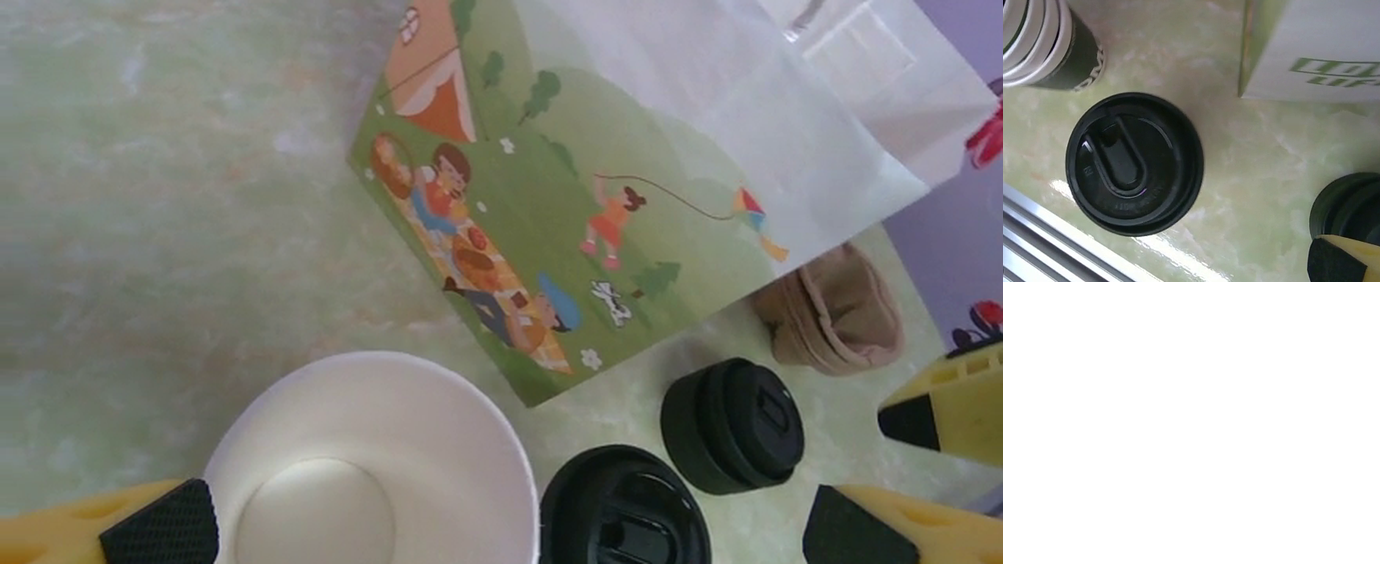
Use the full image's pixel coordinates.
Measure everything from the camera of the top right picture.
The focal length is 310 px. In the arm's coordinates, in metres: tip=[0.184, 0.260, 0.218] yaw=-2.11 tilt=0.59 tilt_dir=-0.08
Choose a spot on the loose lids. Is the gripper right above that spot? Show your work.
Loose lids: pixel (1359, 207)
Going straight down, the gripper lands at: (1216, 188)
Error right in the picture ≈ 0.099 m
Error up in the picture ≈ -0.008 m
Picture right, in the arm's axes = (cos(yaw), sin(yaw)) = (cos(-2.11), sin(-2.11)) = (-0.513, -0.858)
Picture up, in the arm's axes = (-sin(yaw), cos(yaw)) = (0.858, -0.513)
Move = error right * picture right + error up * picture up = 0.099 * (-0.513, -0.858) + (-0.008) * (0.858, -0.513) = (-0.058, -0.081) m
Target = tip + move = (0.184, 0.260) + (-0.058, -0.081) = (0.126, 0.179) m
Distance to move = sqrt((-0.058)^2 + (-0.081)^2) = 0.100 m
Lined up (within 0.02 m)? 0.100 >= 0.02, so no
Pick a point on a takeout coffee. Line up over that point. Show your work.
Takeout coffee: pixel (1134, 162)
Going straight down, the gripper lands at: (1216, 188)
Error right in the picture ≈ -0.034 m
Error up in the picture ≈ 0.026 m
Picture right, in the arm's axes = (cos(yaw), sin(yaw)) = (cos(-2.11), sin(-2.11)) = (-0.513, -0.858)
Picture up, in the arm's axes = (-sin(yaw), cos(yaw)) = (0.858, -0.513)
Move = error right * picture right + error up * picture up = -0.034 * (-0.513, -0.858) + 0.026 * (0.858, -0.513) = (0.040, 0.016) m
Target = tip + move = (0.184, 0.260) + (0.040, 0.016) = (0.224, 0.276) m
Distance to move = sqrt(0.040^2 + 0.016^2) = 0.043 m
Already lined up (within 0.02 m)? 0.043 >= 0.02, so no
